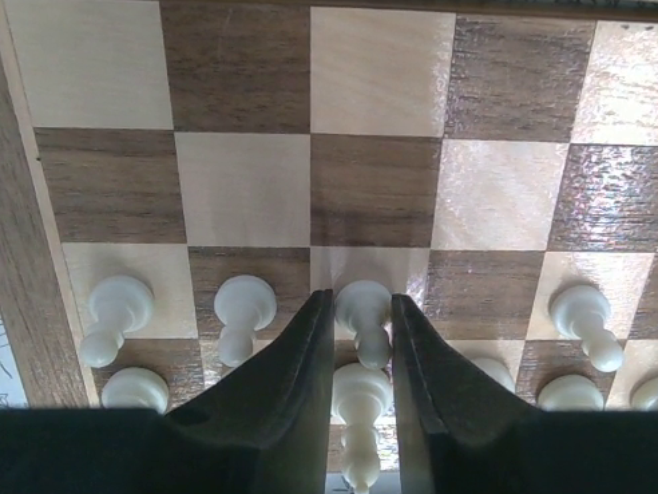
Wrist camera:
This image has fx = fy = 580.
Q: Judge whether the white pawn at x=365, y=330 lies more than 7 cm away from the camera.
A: Yes
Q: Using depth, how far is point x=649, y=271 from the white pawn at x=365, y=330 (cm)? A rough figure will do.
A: approx 8 cm
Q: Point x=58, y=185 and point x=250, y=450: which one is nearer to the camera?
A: Point x=250, y=450 is closer.
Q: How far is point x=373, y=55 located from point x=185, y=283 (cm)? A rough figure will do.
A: Roughly 7 cm in a straight line.
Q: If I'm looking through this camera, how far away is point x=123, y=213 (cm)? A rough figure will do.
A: Around 14 cm.
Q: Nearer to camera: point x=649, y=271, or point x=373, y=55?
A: Point x=373, y=55 is closer to the camera.
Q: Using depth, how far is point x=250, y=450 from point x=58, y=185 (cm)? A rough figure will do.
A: Just about 10 cm.
